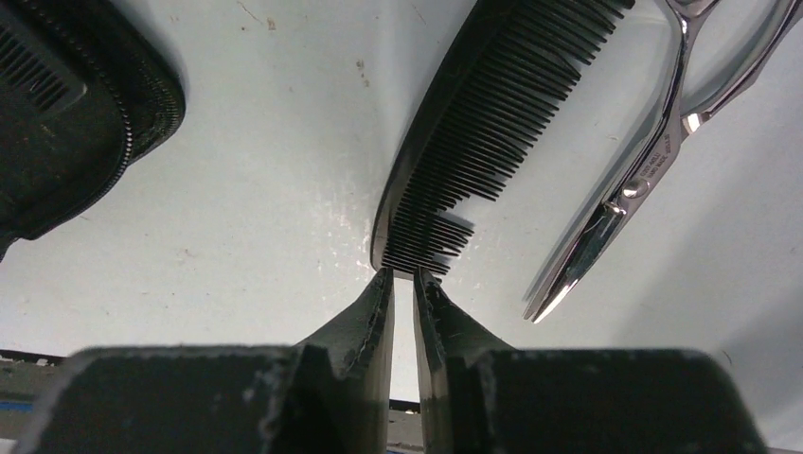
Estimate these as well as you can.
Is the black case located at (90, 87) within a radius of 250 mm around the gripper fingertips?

Yes

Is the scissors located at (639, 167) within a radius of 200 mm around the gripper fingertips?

Yes

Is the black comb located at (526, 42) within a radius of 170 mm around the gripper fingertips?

Yes

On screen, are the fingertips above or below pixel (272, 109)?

Below

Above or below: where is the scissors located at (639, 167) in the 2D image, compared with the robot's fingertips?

Above

